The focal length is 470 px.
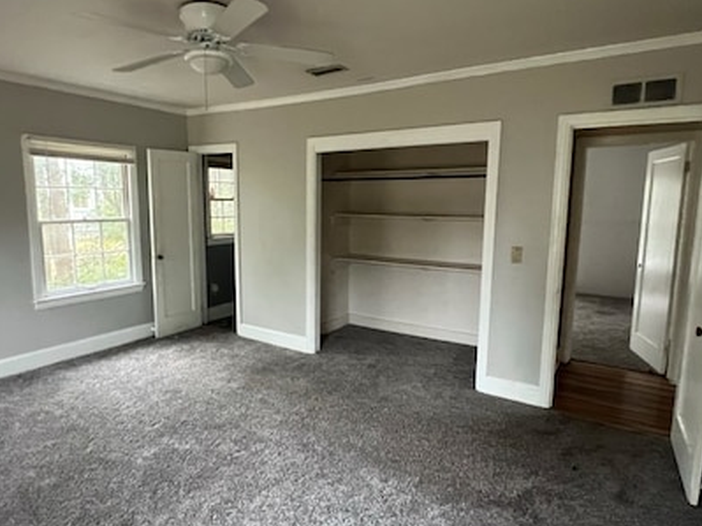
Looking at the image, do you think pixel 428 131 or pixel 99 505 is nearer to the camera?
pixel 99 505

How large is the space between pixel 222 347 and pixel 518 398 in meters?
2.84

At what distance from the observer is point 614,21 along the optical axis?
8.93 ft

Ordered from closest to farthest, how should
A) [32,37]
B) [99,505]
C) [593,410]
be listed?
[99,505] → [32,37] → [593,410]

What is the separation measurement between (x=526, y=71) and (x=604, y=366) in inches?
110

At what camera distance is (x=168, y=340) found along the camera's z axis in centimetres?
499

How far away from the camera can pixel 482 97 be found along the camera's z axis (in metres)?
3.63

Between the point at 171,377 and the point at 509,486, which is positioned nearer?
the point at 509,486

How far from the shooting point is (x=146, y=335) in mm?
5044

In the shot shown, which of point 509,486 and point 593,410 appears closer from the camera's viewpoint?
point 509,486

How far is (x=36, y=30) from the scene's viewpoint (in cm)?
277

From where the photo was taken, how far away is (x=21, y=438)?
2.90m

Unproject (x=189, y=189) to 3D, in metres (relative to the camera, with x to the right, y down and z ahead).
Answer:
(-1.83, -0.83, 5.22)

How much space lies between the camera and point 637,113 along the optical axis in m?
3.12

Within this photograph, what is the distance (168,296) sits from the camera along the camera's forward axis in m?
5.08

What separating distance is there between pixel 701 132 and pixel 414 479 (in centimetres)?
347

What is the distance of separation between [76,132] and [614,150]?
719cm

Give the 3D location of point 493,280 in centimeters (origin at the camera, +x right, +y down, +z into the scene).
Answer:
(109, 14, 373)

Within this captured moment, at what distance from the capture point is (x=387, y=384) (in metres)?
3.97

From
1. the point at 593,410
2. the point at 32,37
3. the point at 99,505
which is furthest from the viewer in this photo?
the point at 593,410

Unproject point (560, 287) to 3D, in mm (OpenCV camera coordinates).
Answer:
(1504, 179, 3503)

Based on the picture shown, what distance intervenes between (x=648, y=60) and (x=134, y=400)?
4207mm

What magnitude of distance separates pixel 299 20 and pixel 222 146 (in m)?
2.66
